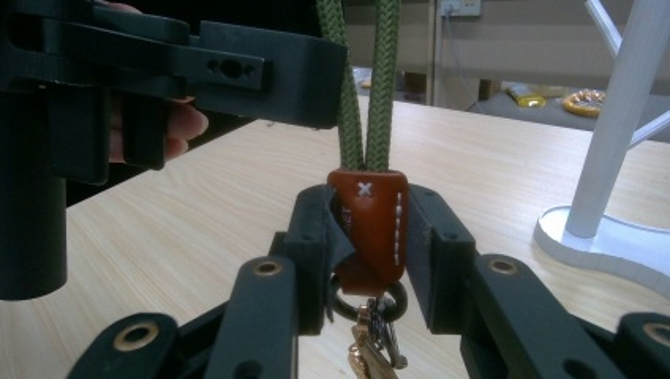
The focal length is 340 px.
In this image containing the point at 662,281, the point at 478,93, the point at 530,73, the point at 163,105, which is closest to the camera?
the point at 163,105

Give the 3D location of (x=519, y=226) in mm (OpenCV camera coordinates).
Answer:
(156, 32, 290)

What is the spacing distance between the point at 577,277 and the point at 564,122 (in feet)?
6.231

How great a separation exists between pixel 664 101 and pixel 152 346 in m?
2.513

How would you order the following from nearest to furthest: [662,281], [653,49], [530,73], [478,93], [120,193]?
[653,49], [662,281], [120,193], [530,73], [478,93]

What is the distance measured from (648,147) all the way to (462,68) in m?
1.377

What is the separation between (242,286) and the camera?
2.47 inches

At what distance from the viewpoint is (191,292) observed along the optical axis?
0.272 m

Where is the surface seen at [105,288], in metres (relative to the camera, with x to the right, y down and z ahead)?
(-0.193, 0.084, 0.288)

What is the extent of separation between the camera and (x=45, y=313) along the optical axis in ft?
0.889

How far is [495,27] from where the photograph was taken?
142.0cm

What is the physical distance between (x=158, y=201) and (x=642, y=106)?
433mm

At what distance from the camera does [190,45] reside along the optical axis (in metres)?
0.101

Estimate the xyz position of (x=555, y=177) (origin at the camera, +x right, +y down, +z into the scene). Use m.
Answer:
(0.221, -0.012, 0.342)

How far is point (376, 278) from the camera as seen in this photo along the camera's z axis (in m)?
0.090

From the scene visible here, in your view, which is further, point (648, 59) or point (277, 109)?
point (648, 59)

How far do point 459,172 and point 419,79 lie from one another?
5.165ft

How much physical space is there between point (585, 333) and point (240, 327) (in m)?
0.053

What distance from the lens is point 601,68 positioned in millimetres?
1251

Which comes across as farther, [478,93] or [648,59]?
[478,93]

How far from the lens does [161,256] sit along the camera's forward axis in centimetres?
31.2

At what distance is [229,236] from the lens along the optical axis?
0.327 m

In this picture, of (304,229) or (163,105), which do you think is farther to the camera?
(163,105)
